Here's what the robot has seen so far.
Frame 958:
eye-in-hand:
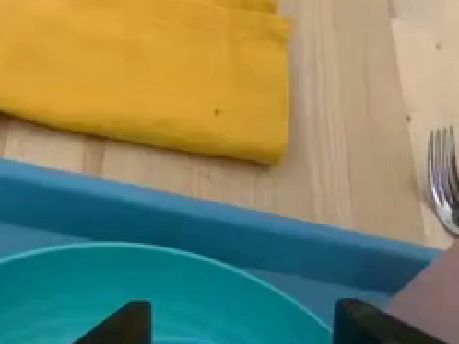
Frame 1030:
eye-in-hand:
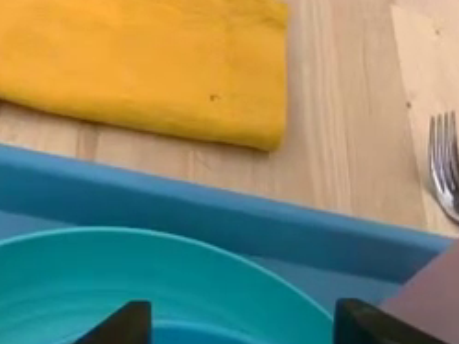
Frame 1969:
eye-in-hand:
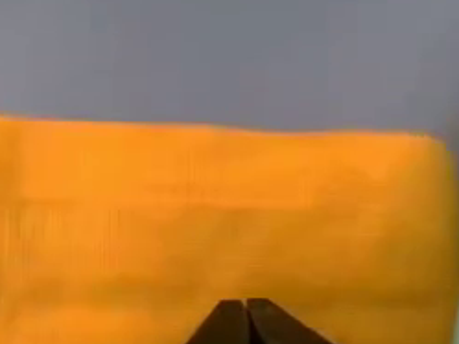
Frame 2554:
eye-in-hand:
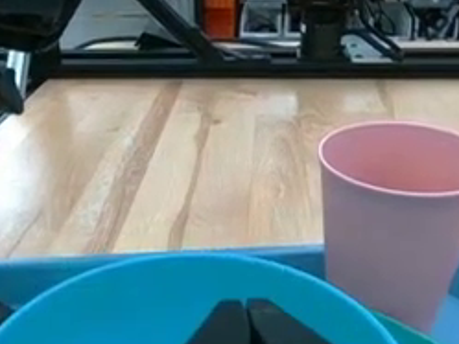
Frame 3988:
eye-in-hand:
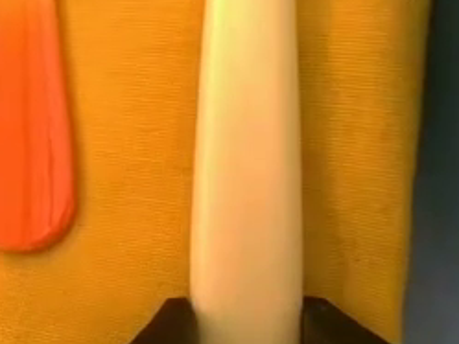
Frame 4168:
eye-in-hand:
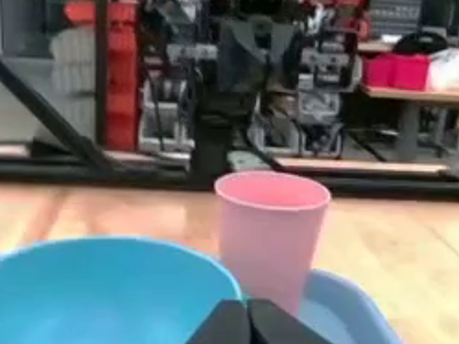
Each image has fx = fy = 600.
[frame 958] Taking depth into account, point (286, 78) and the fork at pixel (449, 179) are 5 in apart.
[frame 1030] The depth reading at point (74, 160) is 10 in.
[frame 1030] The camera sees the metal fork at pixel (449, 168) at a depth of 14 in.
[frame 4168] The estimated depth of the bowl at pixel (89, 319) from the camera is 14 in.
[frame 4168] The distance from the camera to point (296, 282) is 17 in.
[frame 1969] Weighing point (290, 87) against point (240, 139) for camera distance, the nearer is point (240, 139).
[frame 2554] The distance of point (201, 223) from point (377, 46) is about 17 in.
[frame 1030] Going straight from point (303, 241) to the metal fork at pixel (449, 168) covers 5 in.
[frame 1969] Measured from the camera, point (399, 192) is 4 in away.
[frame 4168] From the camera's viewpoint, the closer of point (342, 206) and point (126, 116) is point (342, 206).
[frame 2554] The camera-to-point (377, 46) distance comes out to 31 in.
